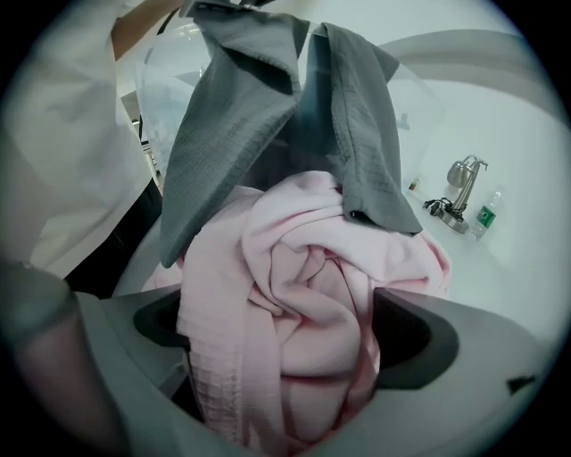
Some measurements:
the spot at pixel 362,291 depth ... 0.078 meters.
